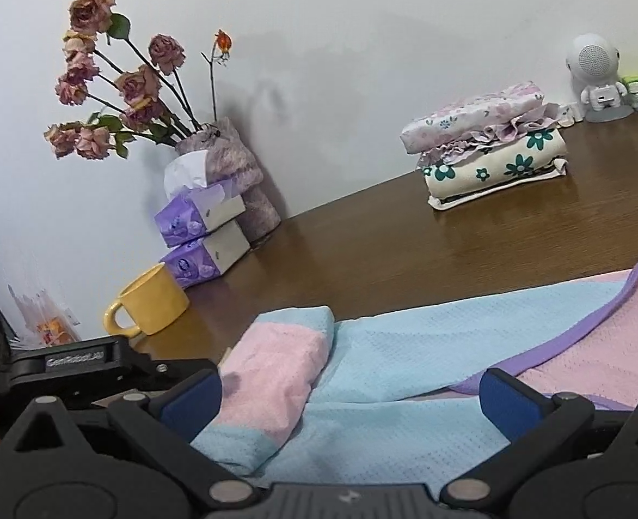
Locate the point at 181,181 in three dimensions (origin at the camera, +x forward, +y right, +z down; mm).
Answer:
(688, -246, -138)

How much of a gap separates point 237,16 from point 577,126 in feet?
2.092

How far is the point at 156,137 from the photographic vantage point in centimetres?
72.0

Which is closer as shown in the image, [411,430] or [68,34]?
[411,430]

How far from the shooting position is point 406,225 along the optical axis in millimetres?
465

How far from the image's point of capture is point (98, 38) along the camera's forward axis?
31.69 inches

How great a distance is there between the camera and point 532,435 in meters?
0.067

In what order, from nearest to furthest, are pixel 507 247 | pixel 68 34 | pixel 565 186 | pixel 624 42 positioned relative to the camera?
pixel 507 247 → pixel 565 186 → pixel 624 42 → pixel 68 34

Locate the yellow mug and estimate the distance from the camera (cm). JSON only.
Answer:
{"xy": [151, 308], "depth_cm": 57.4}

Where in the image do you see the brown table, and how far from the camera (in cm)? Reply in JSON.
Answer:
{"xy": [624, 210], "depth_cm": 26.0}

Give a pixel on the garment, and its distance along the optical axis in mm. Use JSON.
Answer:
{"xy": [406, 362], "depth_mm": 239}

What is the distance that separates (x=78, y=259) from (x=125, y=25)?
3.571 feet

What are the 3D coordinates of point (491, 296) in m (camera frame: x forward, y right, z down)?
(0.253, 0.115, 0.024)

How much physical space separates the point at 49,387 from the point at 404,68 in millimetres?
656

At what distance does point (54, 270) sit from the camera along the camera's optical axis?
1469mm

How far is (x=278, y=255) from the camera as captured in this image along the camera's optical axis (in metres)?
0.617

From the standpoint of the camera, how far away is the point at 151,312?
0.575m

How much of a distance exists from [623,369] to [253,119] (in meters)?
0.767

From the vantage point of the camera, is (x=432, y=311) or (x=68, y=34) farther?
(x=68, y=34)

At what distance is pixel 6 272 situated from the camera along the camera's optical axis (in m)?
1.797
